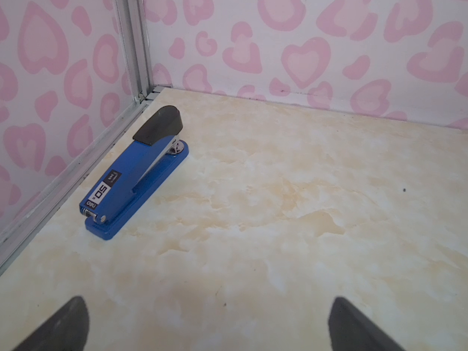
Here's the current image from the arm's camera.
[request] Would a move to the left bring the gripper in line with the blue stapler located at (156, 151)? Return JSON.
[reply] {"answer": true}
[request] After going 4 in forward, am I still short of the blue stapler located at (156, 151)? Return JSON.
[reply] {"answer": true}
